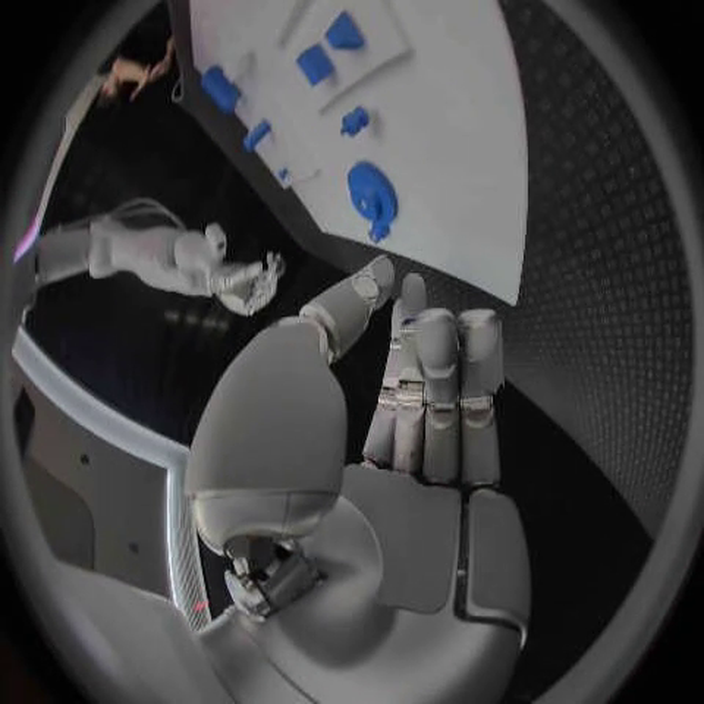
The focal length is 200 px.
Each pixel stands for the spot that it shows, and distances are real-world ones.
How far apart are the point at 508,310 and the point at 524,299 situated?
2.6cm

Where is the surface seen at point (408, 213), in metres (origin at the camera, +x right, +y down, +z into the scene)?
(0.052, -0.110, 0.175)

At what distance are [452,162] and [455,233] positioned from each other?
0.057 meters

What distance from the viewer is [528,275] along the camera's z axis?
11.3 centimetres

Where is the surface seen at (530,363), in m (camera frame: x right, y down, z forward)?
(0.196, 0.010, 0.173)

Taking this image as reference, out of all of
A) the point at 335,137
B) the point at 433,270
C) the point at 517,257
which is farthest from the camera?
the point at 433,270

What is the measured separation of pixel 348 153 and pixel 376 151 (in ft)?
0.129

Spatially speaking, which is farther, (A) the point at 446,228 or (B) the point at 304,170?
(B) the point at 304,170

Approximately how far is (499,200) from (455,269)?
8.9 centimetres

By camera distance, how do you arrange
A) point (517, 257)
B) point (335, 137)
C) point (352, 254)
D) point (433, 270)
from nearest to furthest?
point (517, 257)
point (335, 137)
point (433, 270)
point (352, 254)

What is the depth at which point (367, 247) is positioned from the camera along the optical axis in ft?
0.990

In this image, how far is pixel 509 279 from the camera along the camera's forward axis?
13.0 cm

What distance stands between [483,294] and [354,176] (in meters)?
0.159

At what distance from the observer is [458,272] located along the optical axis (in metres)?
0.181

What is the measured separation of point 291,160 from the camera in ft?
0.741

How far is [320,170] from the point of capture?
21.7 cm

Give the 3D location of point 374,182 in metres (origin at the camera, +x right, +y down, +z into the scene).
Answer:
(0.018, -0.127, 0.161)

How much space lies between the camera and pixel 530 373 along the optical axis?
0.182m

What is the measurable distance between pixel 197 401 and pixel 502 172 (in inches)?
75.69

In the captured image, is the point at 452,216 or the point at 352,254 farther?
the point at 352,254

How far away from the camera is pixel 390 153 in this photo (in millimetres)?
131

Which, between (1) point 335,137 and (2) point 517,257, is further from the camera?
(1) point 335,137

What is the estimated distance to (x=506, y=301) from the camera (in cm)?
14.8
